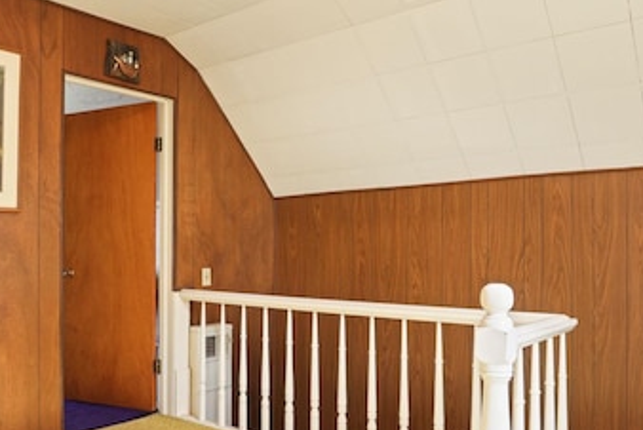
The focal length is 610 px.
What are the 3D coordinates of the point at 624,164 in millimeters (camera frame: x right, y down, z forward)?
(1397, -226, 2991)

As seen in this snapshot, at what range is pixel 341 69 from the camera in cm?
325

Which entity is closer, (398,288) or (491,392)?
(491,392)

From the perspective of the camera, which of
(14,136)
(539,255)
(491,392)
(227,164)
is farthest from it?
(227,164)

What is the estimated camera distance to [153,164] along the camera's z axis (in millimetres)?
3489

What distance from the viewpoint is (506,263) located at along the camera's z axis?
10.9 feet

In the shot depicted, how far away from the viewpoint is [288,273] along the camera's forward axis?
13.7ft

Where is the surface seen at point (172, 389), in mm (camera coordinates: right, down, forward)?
(-857, 995, 3393)

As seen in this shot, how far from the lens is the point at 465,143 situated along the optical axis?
326cm

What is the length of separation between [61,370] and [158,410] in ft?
2.45

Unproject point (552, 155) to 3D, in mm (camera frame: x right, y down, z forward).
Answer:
(1116, -285, 3116)

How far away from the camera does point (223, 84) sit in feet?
12.1

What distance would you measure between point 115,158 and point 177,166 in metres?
0.44

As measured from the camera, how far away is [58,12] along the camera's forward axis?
295 centimetres

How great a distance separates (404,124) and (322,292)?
126 centimetres

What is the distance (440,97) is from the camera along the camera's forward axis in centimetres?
313

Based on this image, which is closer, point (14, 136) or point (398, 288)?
point (14, 136)

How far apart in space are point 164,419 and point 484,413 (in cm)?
214

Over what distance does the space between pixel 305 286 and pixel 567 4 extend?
227 cm

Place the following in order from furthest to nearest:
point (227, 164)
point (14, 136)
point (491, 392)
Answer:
point (227, 164) → point (14, 136) → point (491, 392)

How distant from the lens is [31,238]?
2778mm

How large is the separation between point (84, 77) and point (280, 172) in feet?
4.58
